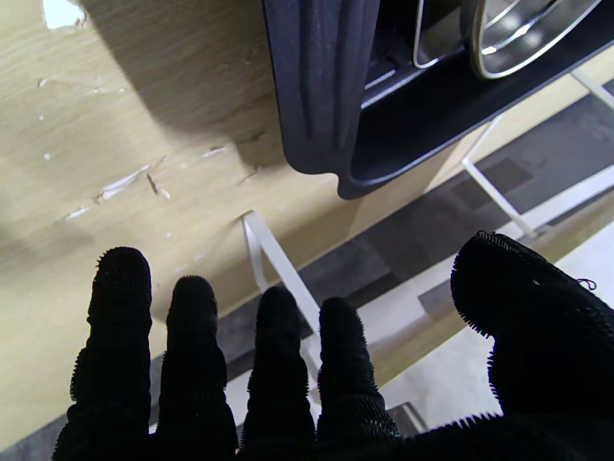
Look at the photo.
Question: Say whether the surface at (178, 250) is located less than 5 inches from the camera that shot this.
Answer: Nope

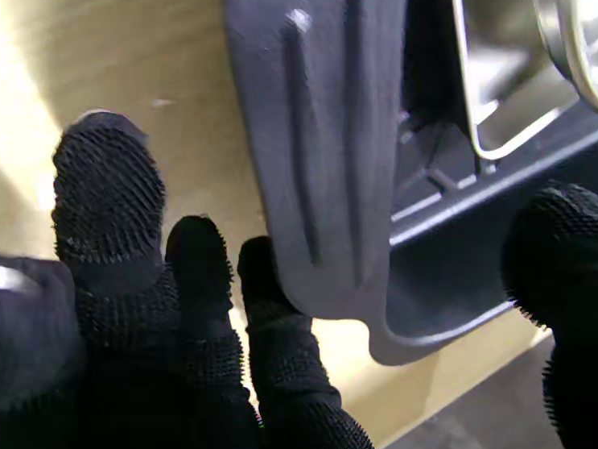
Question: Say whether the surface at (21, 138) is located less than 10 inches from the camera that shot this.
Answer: Yep

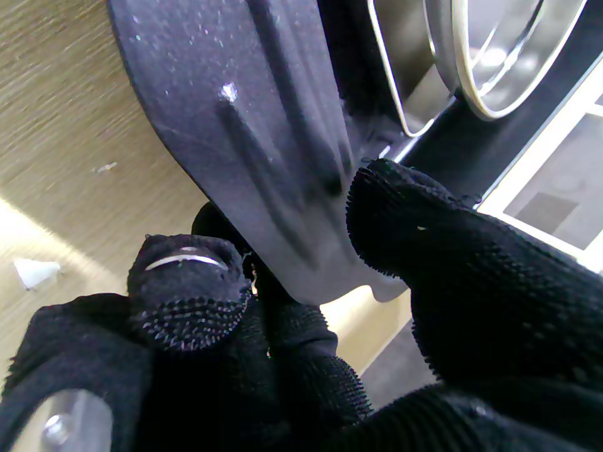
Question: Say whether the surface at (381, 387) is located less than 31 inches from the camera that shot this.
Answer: Yep

